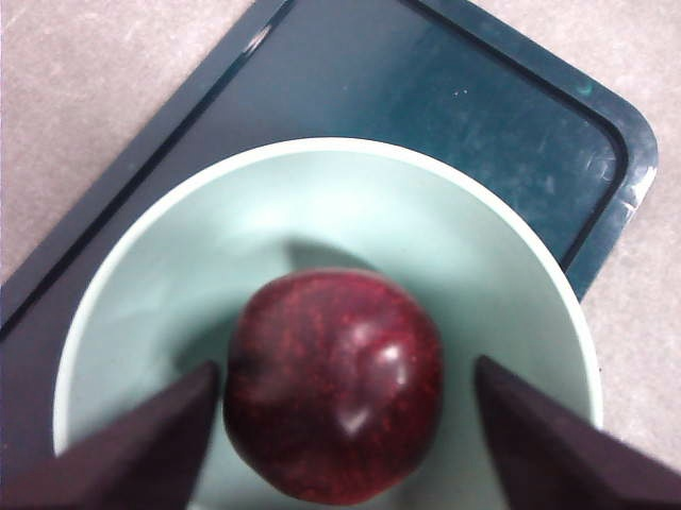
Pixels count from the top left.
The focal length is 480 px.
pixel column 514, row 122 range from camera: 7.3 inches
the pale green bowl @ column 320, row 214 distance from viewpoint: 5.9 inches
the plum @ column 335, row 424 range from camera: 4.1 inches
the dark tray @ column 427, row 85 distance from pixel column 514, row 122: 1.4 inches
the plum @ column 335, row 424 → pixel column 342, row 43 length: 5.9 inches
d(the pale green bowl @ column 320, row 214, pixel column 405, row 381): 2.5 inches
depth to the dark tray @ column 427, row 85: 7.4 inches
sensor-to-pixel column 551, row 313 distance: 4.6 inches
